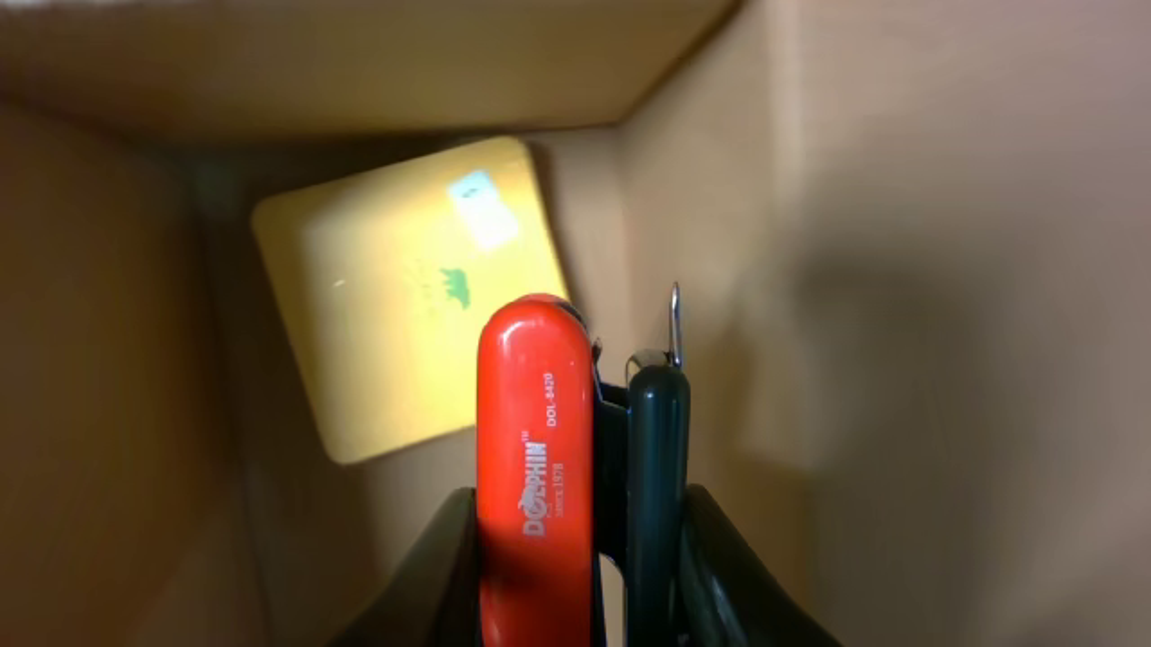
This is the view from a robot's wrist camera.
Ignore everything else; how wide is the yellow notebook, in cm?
About 7.9 cm

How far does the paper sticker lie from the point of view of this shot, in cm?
About 16.7 cm

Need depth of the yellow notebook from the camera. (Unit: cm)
About 16.6 cm

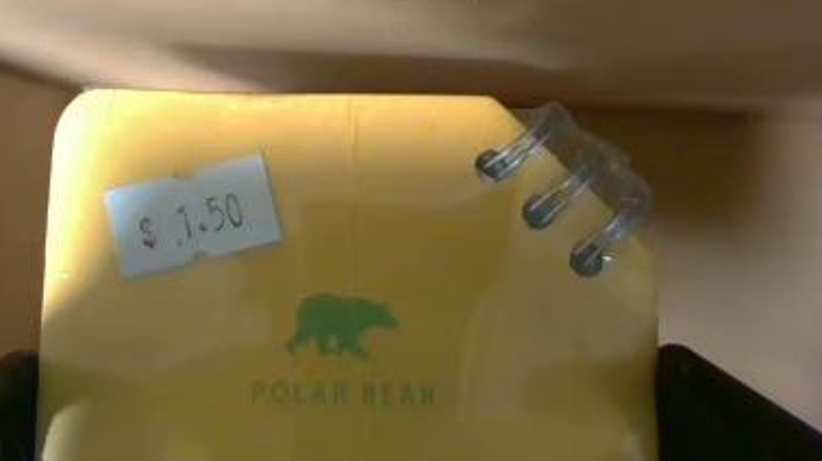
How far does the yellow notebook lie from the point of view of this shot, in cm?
About 8.2 cm

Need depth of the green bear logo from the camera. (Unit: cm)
About 8.4 cm

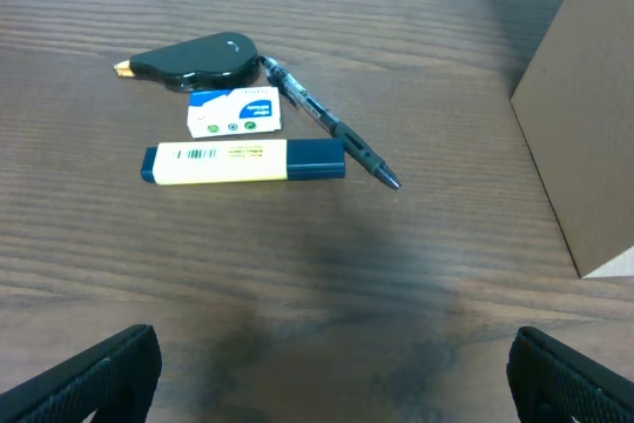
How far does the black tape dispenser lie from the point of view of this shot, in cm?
About 25.3 cm

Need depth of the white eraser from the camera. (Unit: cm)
About 23.3 cm

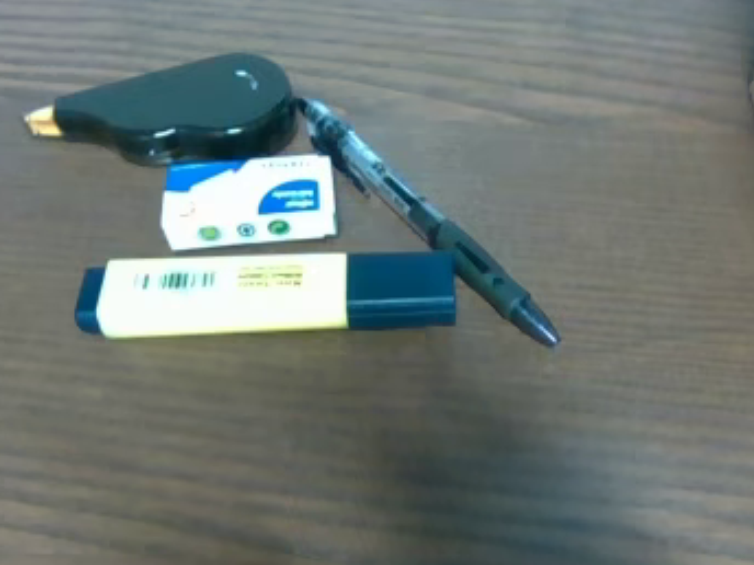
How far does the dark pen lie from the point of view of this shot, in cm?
About 26.0 cm

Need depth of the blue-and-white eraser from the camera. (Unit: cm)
About 23.3 cm

